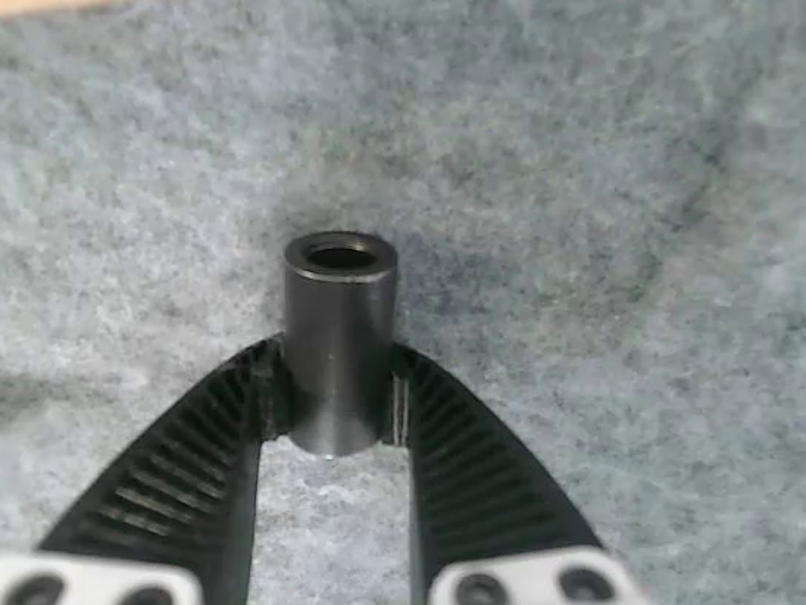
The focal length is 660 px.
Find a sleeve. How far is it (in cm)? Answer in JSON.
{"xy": [340, 314], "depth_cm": 10.0}
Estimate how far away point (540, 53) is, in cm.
10.4
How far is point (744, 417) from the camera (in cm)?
12.4
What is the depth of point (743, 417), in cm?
12.4
